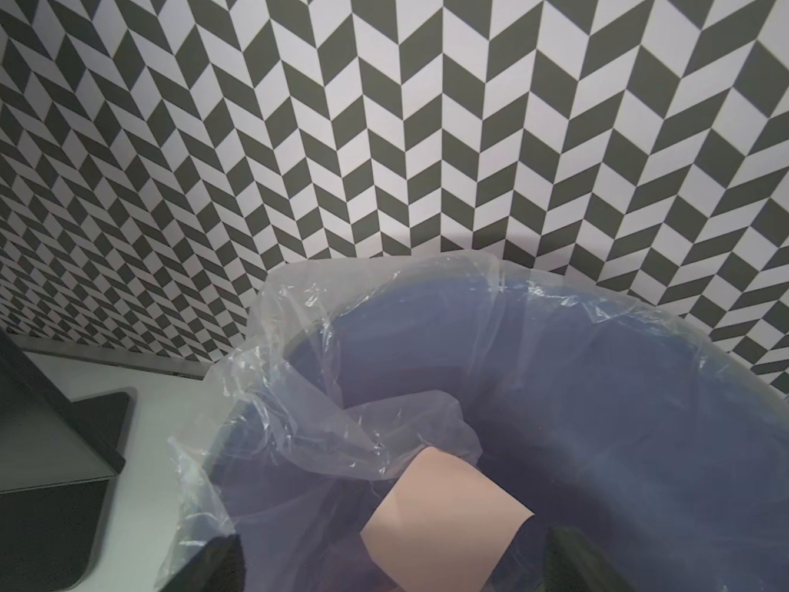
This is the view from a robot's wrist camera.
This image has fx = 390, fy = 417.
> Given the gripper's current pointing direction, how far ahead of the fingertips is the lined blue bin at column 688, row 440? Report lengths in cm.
8.4 centimeters forward.
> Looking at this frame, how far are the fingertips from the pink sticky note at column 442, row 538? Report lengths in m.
0.143 meters from the fingertips.
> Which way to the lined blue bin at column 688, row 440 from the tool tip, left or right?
Should be right.
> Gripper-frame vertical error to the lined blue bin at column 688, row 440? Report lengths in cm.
You'd move 4.4 centimeters down.
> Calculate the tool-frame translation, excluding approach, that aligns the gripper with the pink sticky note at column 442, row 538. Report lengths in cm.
You'd move 4.2 centimeters right and 10.9 centimeters down.
